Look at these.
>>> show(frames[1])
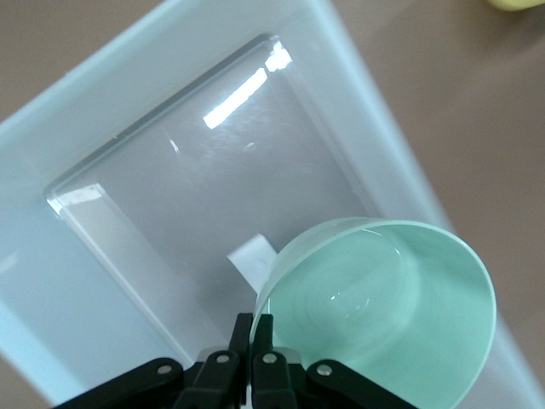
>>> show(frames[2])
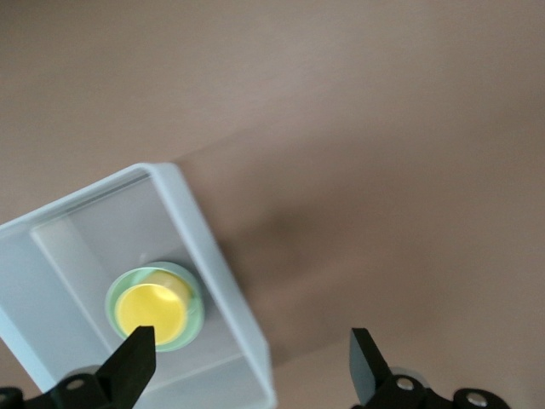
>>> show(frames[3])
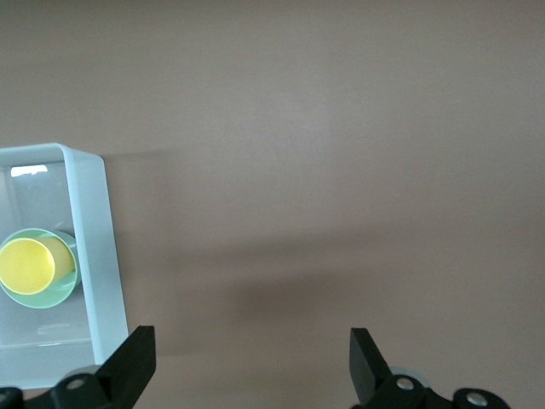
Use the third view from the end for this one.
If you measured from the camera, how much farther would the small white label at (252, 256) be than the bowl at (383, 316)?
7.6 cm
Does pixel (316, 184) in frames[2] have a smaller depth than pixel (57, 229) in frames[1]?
no
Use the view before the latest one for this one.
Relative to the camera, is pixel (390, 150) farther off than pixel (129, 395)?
yes
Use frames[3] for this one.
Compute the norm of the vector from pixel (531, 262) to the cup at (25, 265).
73.9 cm
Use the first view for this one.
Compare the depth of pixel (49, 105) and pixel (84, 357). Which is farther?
pixel (84, 357)
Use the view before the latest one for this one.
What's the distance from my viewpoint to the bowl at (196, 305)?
41.9 cm
